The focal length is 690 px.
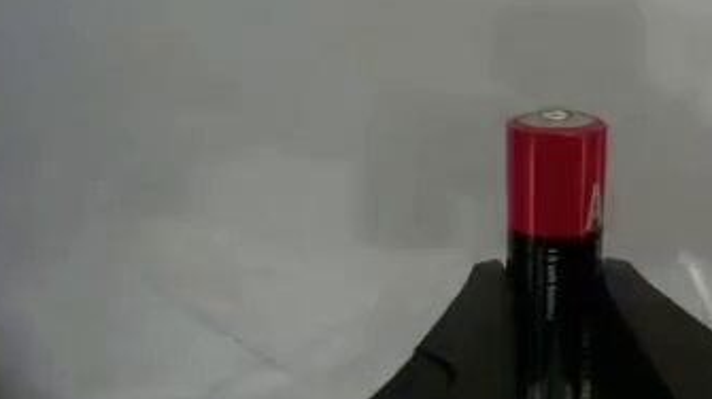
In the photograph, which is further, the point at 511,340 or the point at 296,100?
the point at 296,100

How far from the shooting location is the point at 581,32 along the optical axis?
141 mm

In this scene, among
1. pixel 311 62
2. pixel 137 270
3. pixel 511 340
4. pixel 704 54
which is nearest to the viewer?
pixel 511 340

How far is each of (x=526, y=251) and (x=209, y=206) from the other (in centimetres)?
9.8

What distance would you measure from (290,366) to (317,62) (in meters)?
0.07

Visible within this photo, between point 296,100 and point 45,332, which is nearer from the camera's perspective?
point 296,100

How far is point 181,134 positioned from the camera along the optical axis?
0.554ft

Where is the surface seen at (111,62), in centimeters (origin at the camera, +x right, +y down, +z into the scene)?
(-5.5, -3.2, 17.0)

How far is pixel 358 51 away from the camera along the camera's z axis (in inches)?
6.08

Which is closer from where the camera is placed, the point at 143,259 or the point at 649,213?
the point at 649,213

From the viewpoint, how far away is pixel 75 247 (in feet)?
0.59

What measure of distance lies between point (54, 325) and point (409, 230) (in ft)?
0.31

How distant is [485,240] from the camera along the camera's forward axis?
154mm

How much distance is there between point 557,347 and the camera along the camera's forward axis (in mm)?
90

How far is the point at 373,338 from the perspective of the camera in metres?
0.17

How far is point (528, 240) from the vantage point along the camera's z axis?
0.09m

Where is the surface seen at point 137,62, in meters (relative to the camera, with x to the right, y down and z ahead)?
(-0.049, -0.032, 0.168)

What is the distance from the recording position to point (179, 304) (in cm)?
17.7

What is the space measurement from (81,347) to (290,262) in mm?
59

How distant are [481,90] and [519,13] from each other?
1.8 centimetres

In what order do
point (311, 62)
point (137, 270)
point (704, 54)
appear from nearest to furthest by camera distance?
point (704, 54) < point (311, 62) < point (137, 270)

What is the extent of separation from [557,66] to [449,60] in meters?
0.02

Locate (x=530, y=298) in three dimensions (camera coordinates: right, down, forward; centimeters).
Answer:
(2.3, 1.3, 9.0)
